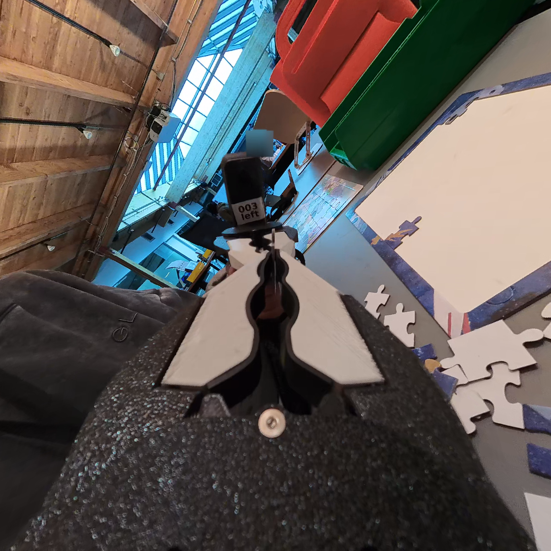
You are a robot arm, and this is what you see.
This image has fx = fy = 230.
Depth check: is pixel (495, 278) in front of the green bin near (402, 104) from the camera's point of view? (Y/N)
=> Y
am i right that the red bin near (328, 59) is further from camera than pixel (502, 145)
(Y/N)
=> Y
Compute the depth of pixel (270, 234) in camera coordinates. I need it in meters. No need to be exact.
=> about 0.25 m
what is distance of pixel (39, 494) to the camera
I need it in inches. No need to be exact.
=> about 7 in
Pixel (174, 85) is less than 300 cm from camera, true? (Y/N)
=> N
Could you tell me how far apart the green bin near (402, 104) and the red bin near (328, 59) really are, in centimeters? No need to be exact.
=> about 33 cm
